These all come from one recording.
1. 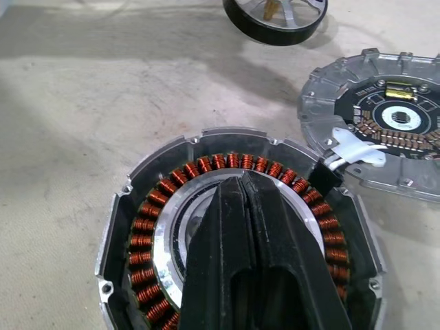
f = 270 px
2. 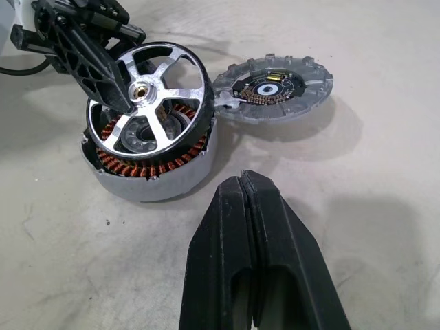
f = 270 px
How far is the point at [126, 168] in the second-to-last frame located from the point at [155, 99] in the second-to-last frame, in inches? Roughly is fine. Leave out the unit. 2
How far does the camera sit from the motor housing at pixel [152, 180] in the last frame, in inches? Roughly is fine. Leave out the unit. 6
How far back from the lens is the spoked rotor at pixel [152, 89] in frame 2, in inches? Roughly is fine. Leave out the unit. 6
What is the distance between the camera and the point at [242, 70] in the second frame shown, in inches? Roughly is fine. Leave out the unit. 8
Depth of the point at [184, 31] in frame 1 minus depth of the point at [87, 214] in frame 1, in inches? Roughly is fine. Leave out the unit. 4
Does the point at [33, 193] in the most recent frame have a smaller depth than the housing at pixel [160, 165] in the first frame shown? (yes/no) no
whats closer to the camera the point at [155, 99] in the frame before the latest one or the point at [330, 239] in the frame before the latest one point at [330, 239] in the frame before the latest one
